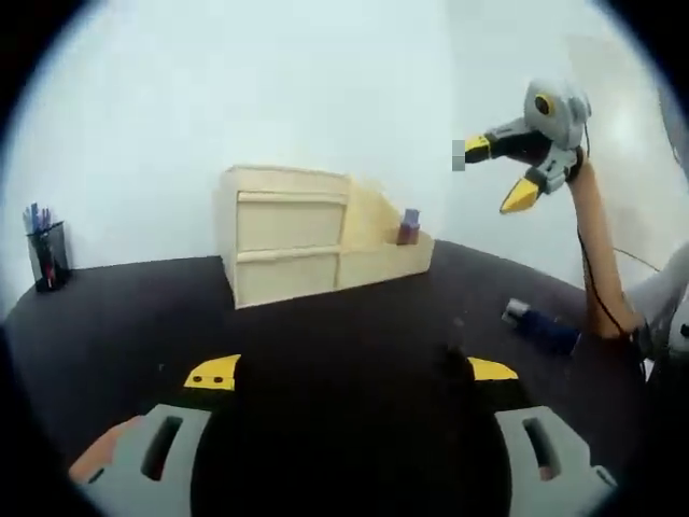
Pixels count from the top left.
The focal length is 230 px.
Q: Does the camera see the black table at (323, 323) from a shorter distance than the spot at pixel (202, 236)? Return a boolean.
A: True
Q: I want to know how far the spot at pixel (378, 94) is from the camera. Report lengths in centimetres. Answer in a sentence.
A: I'd estimate 46.1 cm.
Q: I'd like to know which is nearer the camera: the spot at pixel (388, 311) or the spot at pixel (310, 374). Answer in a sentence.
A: The nearer one is the spot at pixel (310, 374).
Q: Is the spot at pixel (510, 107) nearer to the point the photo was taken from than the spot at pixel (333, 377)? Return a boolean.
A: False
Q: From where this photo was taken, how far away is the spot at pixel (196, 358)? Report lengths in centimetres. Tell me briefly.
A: Estimated at 13.9 cm.
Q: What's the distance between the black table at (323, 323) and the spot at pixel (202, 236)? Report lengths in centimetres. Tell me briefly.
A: About 29.2 cm.
